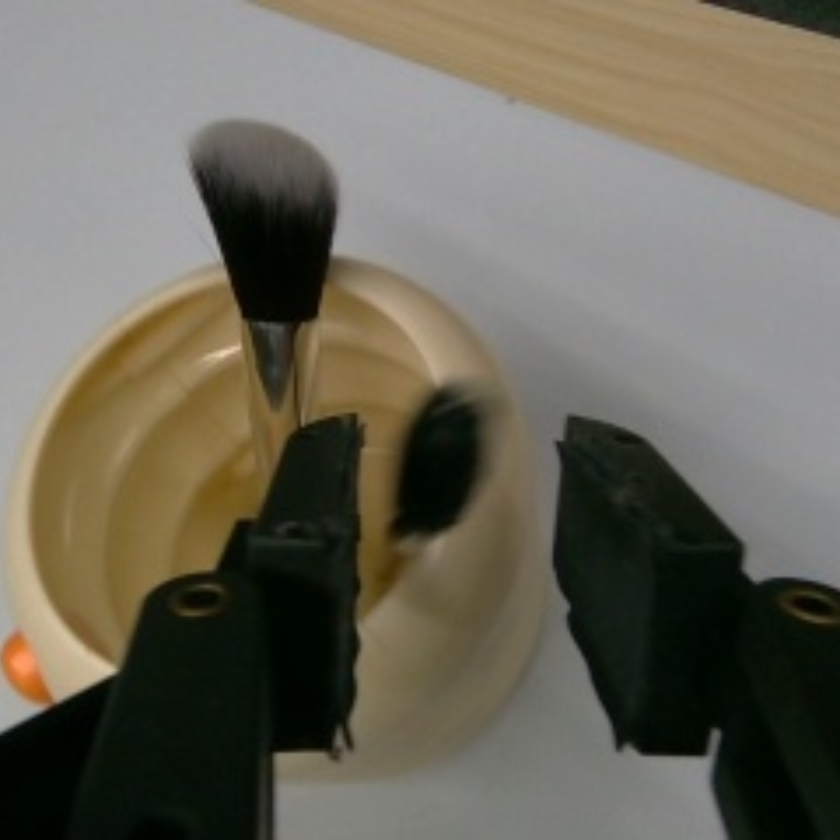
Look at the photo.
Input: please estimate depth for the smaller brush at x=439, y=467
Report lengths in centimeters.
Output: about 12.0 centimeters
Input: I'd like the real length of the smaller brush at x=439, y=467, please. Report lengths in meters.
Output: about 0.026 meters
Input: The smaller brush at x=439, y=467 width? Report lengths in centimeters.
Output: about 1.3 centimeters
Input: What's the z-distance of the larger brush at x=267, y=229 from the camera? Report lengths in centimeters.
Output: about 13.0 centimeters
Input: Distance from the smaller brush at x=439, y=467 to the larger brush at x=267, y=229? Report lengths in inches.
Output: about 2.0 inches
